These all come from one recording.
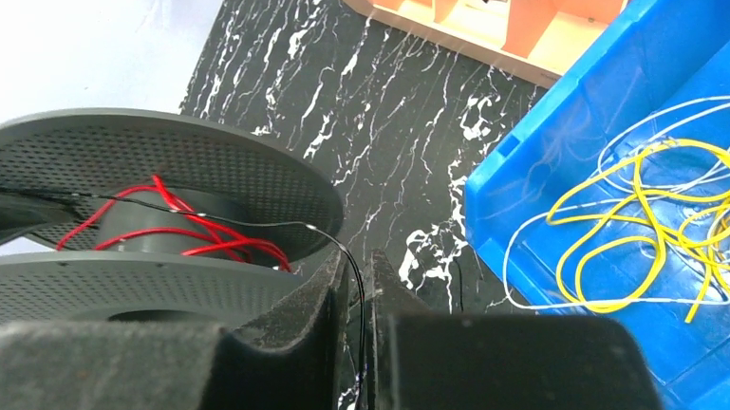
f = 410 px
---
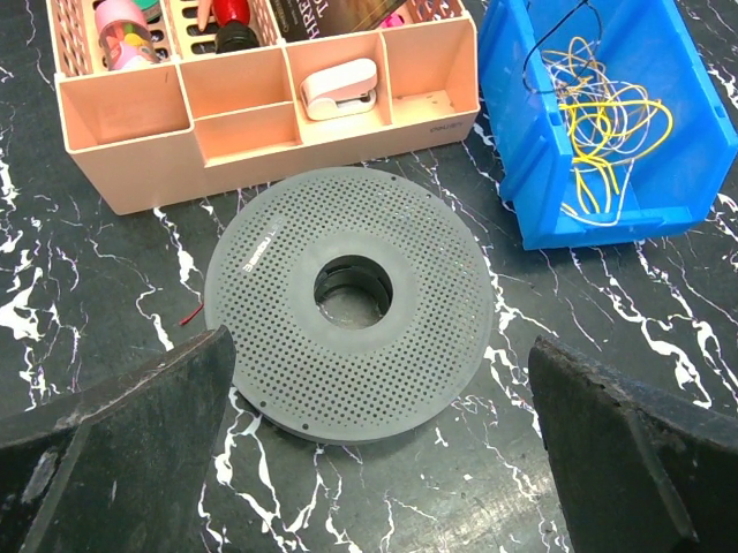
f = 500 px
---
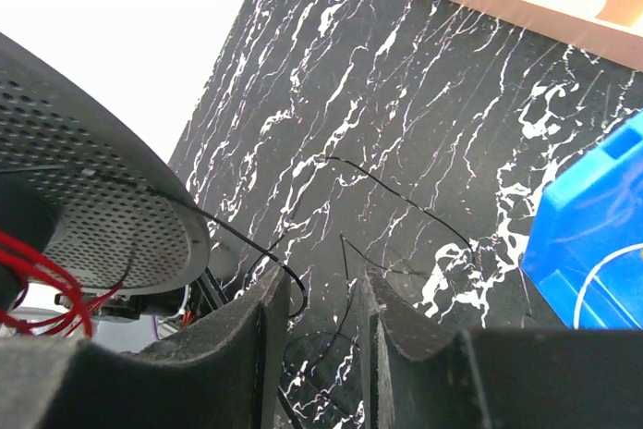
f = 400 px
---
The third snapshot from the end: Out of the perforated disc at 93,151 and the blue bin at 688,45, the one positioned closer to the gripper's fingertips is the perforated disc.
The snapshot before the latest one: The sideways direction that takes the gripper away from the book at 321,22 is right.
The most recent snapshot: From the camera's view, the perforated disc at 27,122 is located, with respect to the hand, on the left.
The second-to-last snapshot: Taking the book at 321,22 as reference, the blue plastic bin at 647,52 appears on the right side in the photo.
